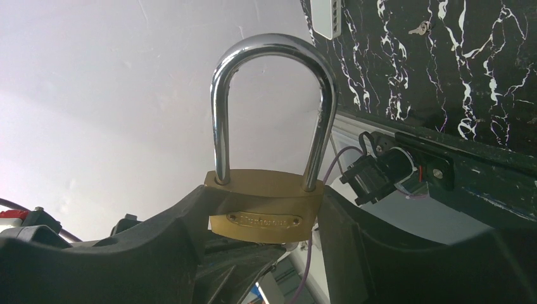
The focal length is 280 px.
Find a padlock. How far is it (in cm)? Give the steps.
Location: (265, 212)
Edge pixels: (264, 243), (278, 34)
Size in pixels = sqrt((278 - 264)^2 + (243 - 34)^2) = 209 px
Real size ≈ 9.9 cm
Depth = focal length * real size / size in pixels = 280 * 9.9 / 209 = 13.3 cm
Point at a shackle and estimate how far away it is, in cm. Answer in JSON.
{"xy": [265, 44], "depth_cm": 10.5}
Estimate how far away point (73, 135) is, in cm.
61.3
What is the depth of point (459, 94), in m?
0.377
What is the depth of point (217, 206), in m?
0.134
